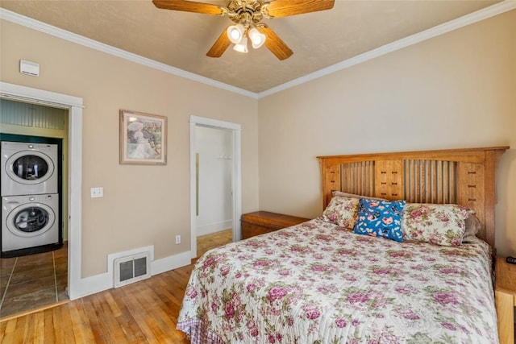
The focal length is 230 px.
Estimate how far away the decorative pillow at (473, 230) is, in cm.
194.2
